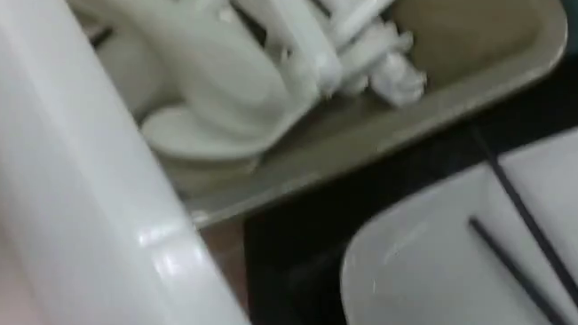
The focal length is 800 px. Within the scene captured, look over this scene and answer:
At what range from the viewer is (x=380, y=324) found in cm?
35.8

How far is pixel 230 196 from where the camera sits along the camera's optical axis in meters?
0.284

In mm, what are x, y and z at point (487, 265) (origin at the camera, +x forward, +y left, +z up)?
(387, -97, -50)

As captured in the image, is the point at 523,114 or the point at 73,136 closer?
the point at 73,136

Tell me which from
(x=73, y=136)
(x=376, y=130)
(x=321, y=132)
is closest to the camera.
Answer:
(x=73, y=136)

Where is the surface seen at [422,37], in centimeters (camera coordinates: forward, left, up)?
(40.4, -6.6, 6.2)

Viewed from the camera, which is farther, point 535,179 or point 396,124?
point 535,179

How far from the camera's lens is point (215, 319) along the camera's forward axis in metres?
0.197

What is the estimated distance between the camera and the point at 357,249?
361mm

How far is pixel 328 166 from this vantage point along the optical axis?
11.63 inches

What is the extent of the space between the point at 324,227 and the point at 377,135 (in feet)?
0.268

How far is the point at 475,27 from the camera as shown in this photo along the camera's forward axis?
1.246 feet

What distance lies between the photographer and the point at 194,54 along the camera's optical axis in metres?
0.338

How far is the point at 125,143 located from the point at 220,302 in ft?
0.161

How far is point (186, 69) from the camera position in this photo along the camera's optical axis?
0.339 m

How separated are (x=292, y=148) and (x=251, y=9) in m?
0.066

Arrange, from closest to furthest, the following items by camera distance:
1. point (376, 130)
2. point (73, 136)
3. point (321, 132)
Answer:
point (73, 136), point (376, 130), point (321, 132)

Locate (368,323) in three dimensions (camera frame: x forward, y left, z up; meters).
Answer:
(0.356, -0.036, -0.073)

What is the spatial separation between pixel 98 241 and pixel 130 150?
26 mm

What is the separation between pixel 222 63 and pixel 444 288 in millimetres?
148

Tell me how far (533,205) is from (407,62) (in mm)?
97

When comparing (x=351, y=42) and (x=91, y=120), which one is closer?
(x=91, y=120)

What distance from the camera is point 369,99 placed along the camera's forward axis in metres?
0.404
